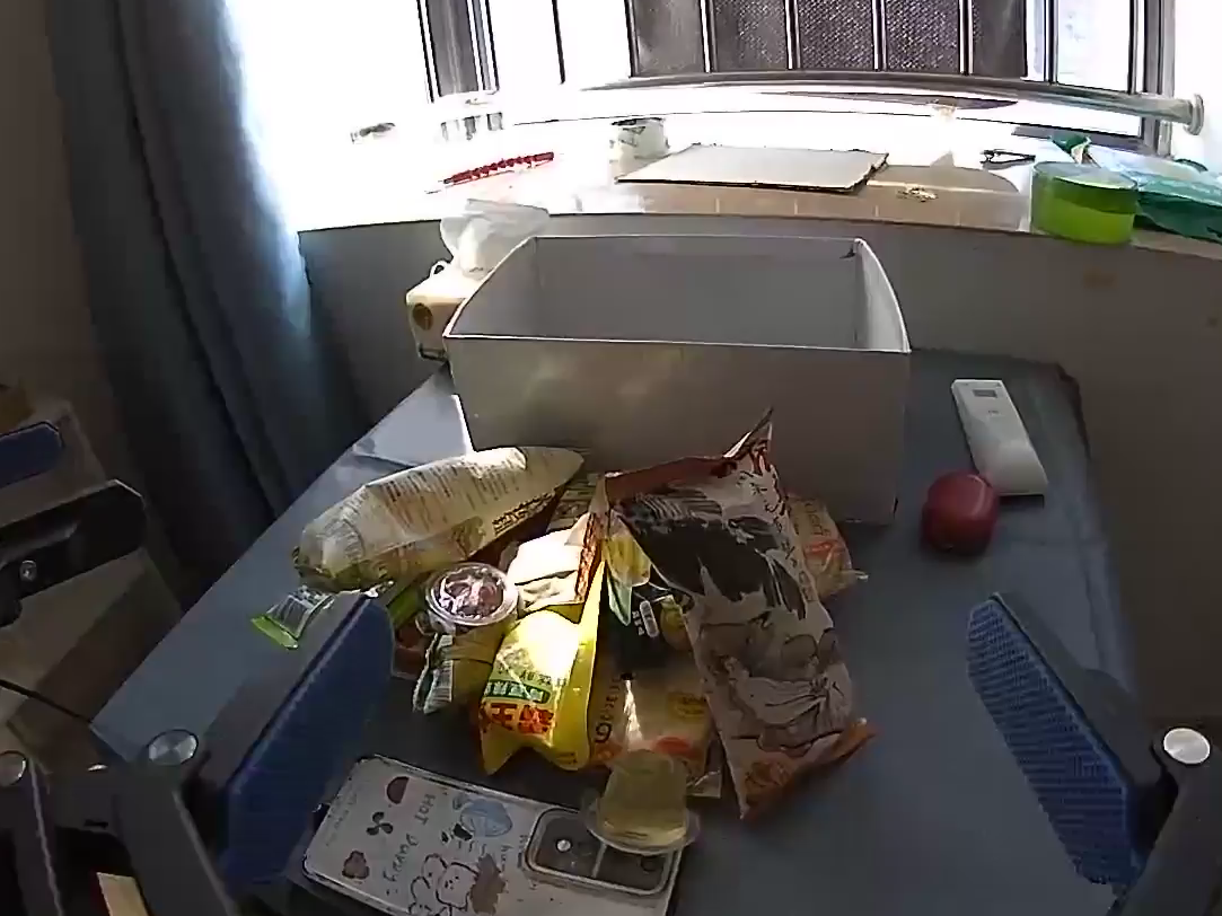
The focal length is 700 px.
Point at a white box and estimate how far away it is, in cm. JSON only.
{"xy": [632, 351], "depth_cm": 39.6}
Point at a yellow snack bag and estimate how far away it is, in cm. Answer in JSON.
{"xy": [538, 687], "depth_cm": 28.7}
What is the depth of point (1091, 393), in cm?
57.4
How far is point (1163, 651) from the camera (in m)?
0.689
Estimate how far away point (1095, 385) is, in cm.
57.0
